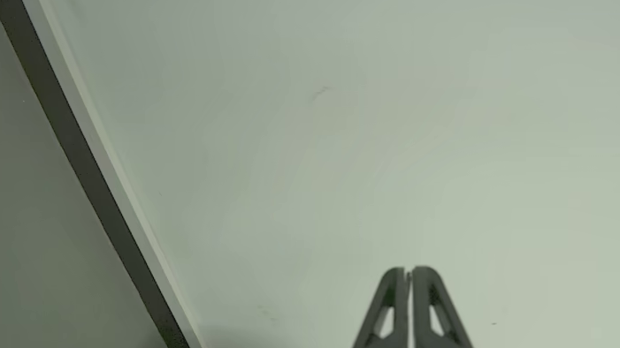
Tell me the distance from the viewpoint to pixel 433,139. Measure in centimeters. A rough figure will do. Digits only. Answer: 56
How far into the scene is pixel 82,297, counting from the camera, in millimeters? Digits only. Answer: 669
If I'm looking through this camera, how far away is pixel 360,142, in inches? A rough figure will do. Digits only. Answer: 23
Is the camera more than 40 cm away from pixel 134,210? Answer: yes
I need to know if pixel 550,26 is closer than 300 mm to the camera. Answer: no
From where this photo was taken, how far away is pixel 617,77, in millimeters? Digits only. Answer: 479
